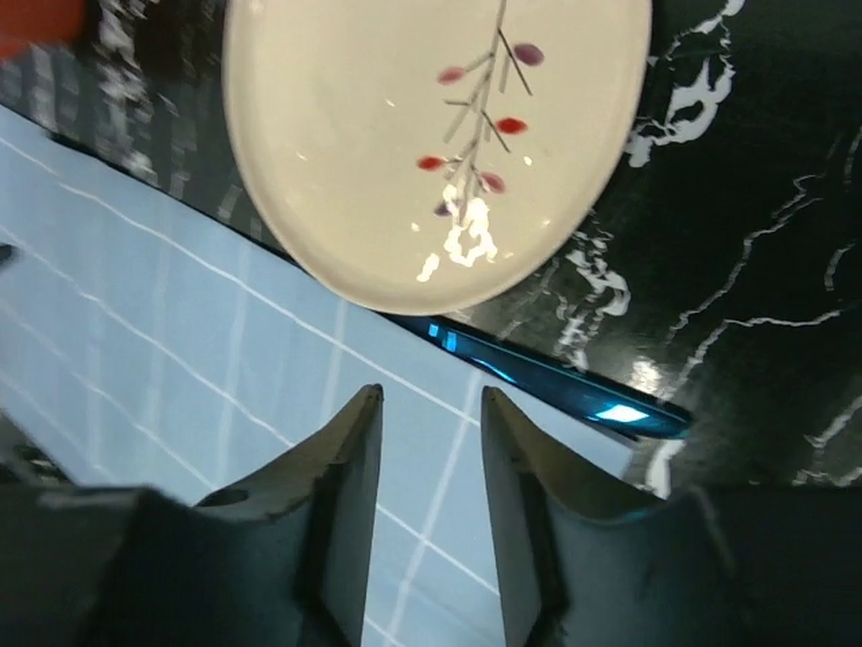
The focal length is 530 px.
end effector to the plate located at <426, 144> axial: 13 cm
